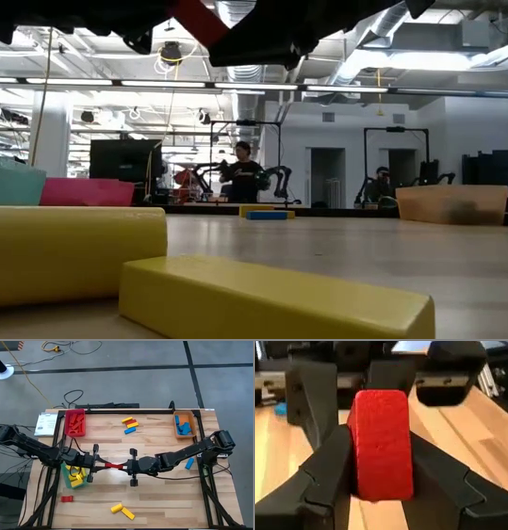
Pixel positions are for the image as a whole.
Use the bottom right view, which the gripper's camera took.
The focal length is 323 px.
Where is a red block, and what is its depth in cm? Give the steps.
Location: (380, 444)
Edges: (376, 390), (384, 499)
Span in the image = sqrt((384 - 376)^2 + (499 - 390)^2) = 109 px
Real span: about 2.9 cm
Distance = focal length * real span / span in the image = 323 * 2.9 / 109 = 8.6 cm
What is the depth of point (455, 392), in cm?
23.6
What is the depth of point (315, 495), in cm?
6.2
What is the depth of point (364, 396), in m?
0.089
